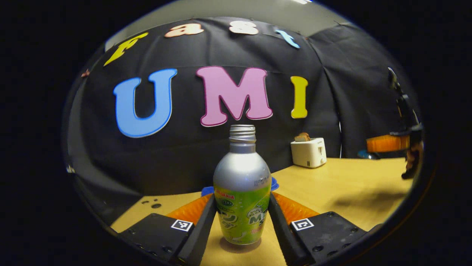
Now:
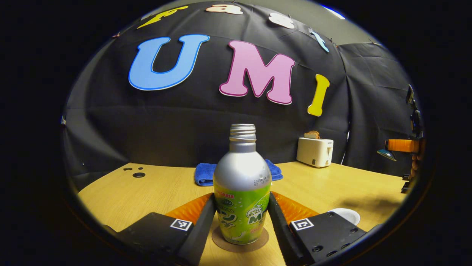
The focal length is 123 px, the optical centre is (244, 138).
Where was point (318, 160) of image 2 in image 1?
[312, 161]
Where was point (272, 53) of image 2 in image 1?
[241, 70]
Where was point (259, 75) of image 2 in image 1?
[234, 98]
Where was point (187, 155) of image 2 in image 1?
[191, 183]
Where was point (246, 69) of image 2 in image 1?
[219, 96]
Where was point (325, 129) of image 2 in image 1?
[315, 127]
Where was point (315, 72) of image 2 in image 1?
[289, 74]
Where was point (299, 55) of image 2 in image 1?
[269, 62]
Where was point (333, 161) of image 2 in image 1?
[330, 156]
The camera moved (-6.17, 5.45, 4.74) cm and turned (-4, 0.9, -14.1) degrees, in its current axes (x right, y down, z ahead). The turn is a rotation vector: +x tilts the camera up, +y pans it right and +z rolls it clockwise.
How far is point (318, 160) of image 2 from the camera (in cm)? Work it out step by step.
In image 1: (312, 161)
Lens distortion: too large to triangulate
Depth by eye ≈ 54.2 cm
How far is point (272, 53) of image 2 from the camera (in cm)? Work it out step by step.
In image 1: (241, 70)
Lens distortion: too large to triangulate
Depth by eye ≈ 43.4 cm
